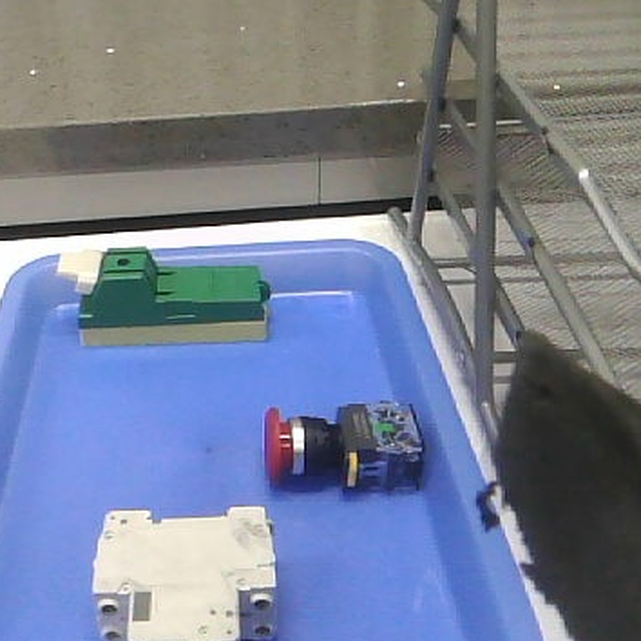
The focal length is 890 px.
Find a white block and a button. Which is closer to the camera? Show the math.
White block: at (183, 580), depth ≈ 36.6 cm
Button: at (344, 446), depth ≈ 43.5 cm
Comparison: 36.6 < 43.5
Closer: white block
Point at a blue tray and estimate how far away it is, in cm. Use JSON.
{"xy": [66, 480], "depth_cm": 46.3}
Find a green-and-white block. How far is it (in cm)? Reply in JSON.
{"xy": [172, 303], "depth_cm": 54.3}
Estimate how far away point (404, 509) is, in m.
0.43
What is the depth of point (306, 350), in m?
0.54
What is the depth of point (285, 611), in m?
0.39
